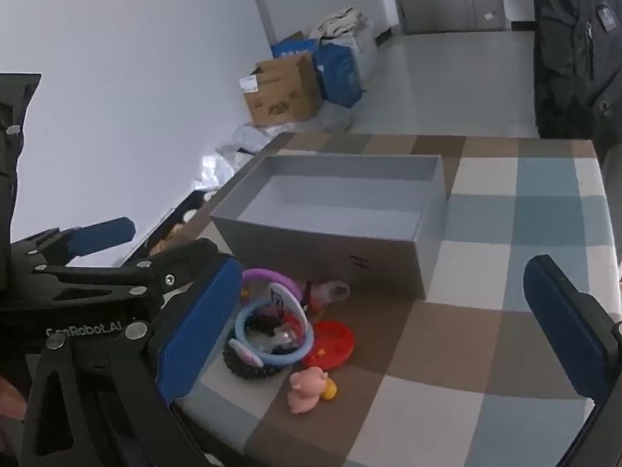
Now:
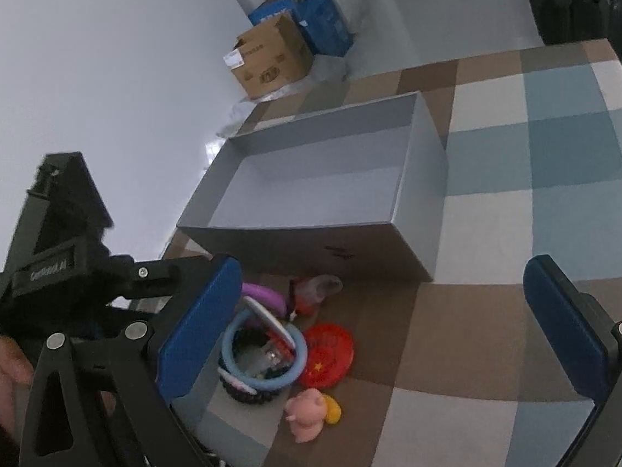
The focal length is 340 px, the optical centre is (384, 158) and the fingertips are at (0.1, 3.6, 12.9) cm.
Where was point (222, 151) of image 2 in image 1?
[256, 164]
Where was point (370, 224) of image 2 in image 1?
[394, 239]
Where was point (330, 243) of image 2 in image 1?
[354, 252]
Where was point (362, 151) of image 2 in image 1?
[380, 193]
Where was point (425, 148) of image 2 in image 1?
[437, 200]
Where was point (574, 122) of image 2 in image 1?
[552, 201]
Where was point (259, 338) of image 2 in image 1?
[267, 327]
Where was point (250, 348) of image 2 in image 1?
[258, 333]
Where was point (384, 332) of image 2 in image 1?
[381, 333]
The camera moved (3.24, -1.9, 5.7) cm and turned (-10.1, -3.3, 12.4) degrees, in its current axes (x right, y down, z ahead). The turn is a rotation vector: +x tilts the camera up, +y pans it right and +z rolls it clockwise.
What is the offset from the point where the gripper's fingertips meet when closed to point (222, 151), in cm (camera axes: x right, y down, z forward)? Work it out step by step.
In image 1: (256, 164)
Lens distortion: too large to triangulate
Depth ~ 27.0 cm
Right of the camera ~ -14.0 cm
Down from the camera ~ -0.6 cm
Offset = (right, down, depth) - fingertips = (-14.0, -0.6, 27.0) - (0.1, 3.6, 12.9) = (-14.1, -4.2, 14.1) cm
Between the fingers? no
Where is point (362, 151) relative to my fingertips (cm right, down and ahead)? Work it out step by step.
In image 1: (380, 193)
Lens distortion: small
With the camera's turn undone = (380, 193) rotated by (10.1, 3.3, -12.4) degrees = (401, 131)
Disparity in x = 401 - 362 = 39 px
Pixels from centre = 401 - 384 = 17 px
Depth = (focal length * move right - pixels from centre * move ahead) / disparity = (340 * 3.24 - 17 * 5.7) / 39 = (1101.6 - 96.9) / 39 = 1004.7 / 39 = 25.8 cm
Right of the camera = (x - centre x) * depth / focal length = (362 - 384) * 25.8 / 340 = -1.7 cm
Down from the camera = (y - centre y) * depth / focal length = (151 - 158) * 25.8 / 340 = -0.5 cm
Offset = (right, down, depth) - fingertips = (-1.7, -0.5, 25.8) - (0.1, 3.6, 12.9) = (-1.8, -4.1, 12.9) cm
Between the fingers? no
